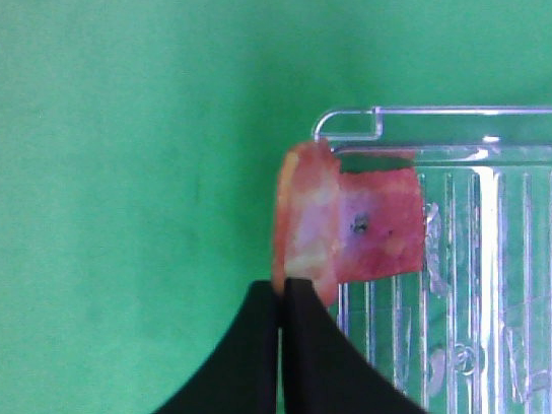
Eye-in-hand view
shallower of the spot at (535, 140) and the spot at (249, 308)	the spot at (249, 308)
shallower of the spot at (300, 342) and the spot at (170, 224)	the spot at (300, 342)
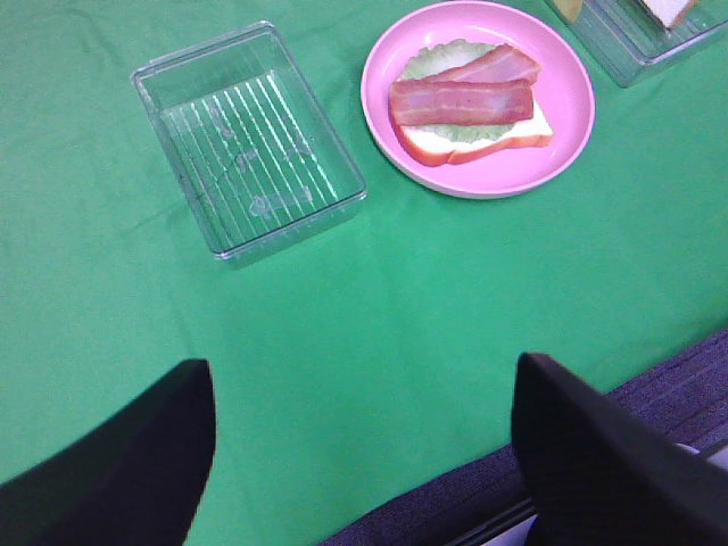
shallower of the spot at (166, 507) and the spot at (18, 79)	the spot at (166, 507)
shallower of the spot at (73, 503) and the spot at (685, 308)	the spot at (73, 503)
